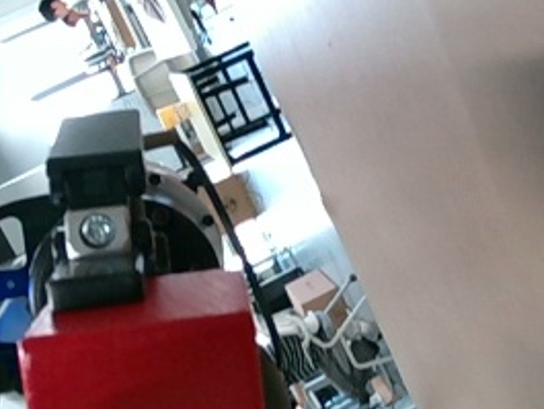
Is the spot at pixel (522, 358) nearer to the camera than the spot at pixel (148, 336), or the other way round? Answer: The spot at pixel (148, 336)
Tell me how far into the scene the spot at pixel (376, 235) sits, measured from the camera. No need to be exact. Answer: 1.13 m
Where along the depth axis is the spot at pixel (382, 216), counting from the camera? No need to be exact. Answer: 1.05 m
If I'm looking through this camera, how far away is the spot at pixel (216, 364)? No need to be exact. Answer: 0.20 m
Is the spot at pixel (347, 136) less than 0.5 m out from the lens? Yes or no? Answer: No
What's the distance to the spot at pixel (438, 405) from the camera position? No need to be exact. Answer: 1.27 m
